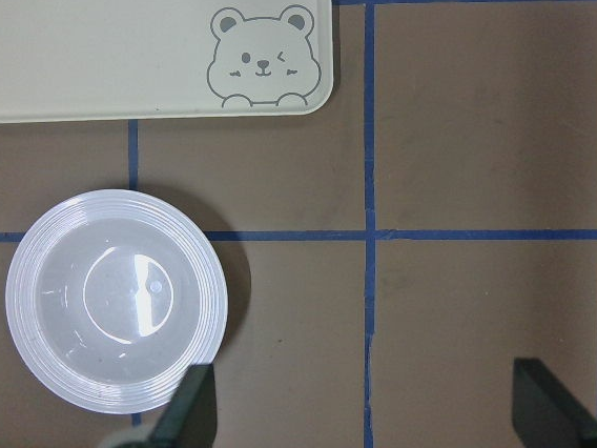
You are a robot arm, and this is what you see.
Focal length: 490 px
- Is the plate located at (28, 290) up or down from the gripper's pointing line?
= down
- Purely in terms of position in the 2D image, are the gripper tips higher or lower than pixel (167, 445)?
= higher
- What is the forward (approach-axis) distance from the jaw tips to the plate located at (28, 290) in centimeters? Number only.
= 31.6
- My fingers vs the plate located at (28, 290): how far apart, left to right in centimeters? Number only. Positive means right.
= -30.6
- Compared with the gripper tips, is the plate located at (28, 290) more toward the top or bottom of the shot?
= top
